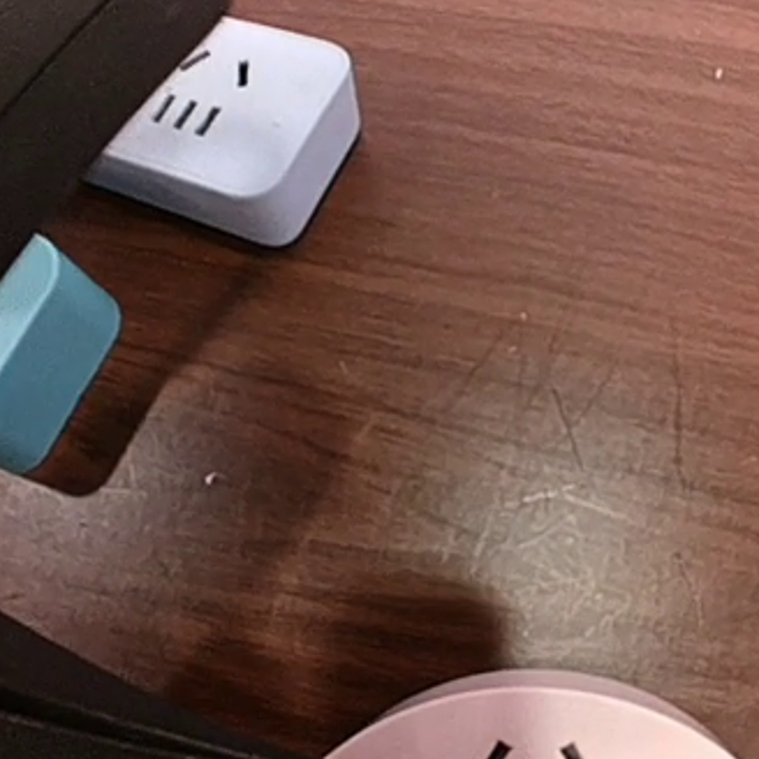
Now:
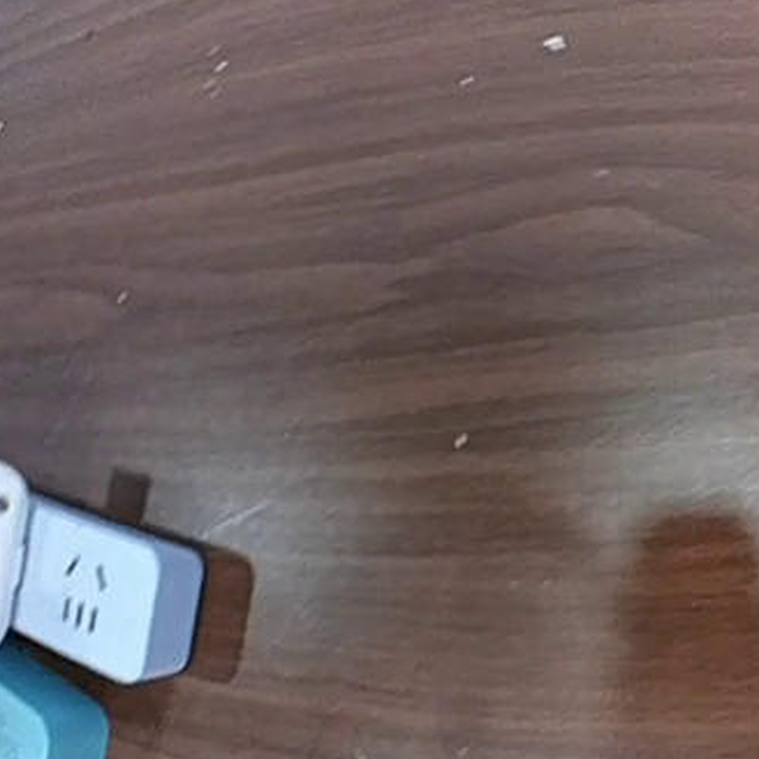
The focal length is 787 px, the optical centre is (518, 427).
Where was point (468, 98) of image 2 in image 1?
out of view
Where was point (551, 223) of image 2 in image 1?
out of view
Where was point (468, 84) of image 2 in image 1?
out of view
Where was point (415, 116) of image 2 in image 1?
out of view
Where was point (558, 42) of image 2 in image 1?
out of view
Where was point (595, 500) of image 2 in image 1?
out of view
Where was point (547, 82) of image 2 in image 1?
out of view
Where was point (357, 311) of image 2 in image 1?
out of view
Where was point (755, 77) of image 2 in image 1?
out of view
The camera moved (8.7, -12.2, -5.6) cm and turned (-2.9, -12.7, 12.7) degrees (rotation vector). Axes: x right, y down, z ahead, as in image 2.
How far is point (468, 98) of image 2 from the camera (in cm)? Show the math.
In image 1: out of view, so can't triangulate
Depth by eye: about 24.7 cm
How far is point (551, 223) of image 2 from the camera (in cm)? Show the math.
In image 1: out of view, so can't triangulate
Depth by eye: about 23.2 cm
